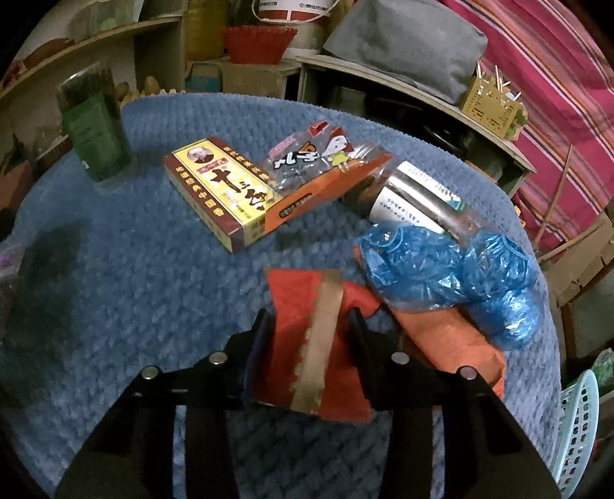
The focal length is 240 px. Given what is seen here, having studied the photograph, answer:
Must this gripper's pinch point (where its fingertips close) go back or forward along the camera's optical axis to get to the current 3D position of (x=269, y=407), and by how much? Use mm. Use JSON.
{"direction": "back", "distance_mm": 29}

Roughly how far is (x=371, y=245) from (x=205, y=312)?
10.2 centimetres

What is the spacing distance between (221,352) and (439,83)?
77.9 cm

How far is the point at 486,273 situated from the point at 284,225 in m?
0.140

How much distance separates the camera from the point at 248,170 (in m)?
0.176

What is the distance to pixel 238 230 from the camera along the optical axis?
0.142 metres

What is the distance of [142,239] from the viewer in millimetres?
146

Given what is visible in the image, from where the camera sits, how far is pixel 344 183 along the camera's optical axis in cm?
12.8

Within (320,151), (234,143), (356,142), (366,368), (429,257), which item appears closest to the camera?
(366,368)

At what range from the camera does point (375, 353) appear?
8.0 cm

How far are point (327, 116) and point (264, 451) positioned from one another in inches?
13.54

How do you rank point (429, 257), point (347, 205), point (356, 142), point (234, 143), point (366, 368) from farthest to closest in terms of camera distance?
point (356, 142) → point (234, 143) → point (347, 205) → point (429, 257) → point (366, 368)

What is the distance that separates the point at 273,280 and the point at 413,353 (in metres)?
0.093

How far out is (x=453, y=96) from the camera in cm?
48.2

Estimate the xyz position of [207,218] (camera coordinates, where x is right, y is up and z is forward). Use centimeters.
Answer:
(-6.8, 2.3, 15.0)

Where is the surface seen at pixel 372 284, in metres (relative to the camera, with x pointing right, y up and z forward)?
(0.035, -0.018, 0.124)

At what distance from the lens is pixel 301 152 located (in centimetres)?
15.7

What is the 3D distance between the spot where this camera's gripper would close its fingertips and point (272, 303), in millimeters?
24

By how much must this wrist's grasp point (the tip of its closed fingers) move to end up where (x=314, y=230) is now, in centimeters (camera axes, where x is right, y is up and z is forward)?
(0.4, 5.3, 4.6)

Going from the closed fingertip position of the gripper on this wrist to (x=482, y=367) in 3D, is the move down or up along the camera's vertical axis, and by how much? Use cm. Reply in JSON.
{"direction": "down", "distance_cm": 3.4}

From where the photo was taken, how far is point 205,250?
151mm

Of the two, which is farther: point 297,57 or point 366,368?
point 297,57

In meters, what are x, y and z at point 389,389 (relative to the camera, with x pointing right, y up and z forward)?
(0.026, -0.043, 0.063)

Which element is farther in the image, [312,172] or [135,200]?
[135,200]

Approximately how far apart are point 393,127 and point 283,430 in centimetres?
86.5

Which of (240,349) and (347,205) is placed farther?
(347,205)

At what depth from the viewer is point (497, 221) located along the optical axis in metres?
0.227
